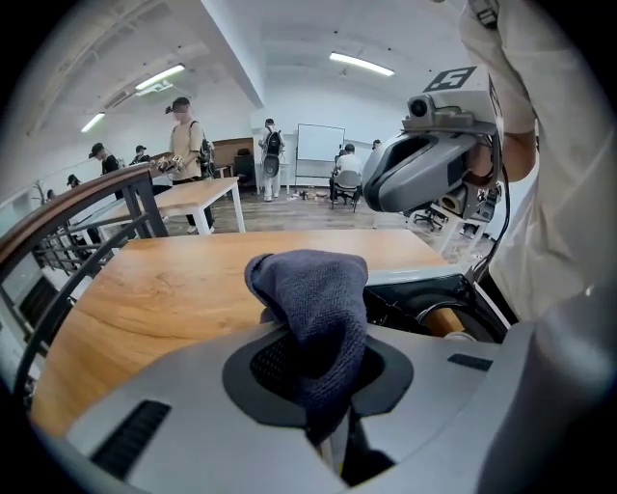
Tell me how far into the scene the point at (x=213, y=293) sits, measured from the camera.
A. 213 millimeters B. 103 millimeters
A

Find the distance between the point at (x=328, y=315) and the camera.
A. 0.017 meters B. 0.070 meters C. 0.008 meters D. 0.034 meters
B

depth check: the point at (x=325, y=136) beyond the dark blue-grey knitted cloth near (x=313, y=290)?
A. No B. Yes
B

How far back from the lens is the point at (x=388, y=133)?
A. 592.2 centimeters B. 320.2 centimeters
B

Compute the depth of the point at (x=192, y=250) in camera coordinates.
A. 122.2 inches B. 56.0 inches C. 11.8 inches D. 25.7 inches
C

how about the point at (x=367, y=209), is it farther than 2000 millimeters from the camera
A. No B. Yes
B

